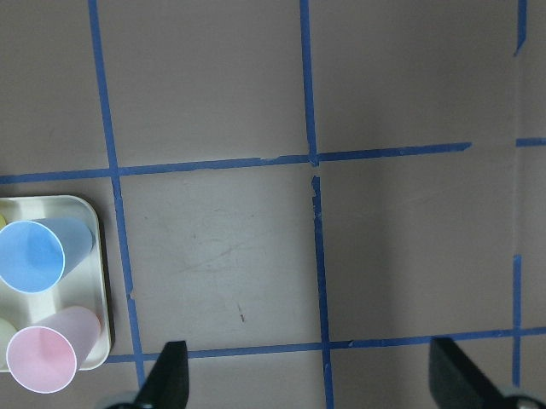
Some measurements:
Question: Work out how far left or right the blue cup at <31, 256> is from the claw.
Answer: 11.4 inches to the left

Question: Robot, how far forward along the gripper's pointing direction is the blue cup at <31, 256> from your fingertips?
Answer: about 11.1 inches

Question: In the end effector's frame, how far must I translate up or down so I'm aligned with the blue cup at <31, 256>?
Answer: 1.3 inches down

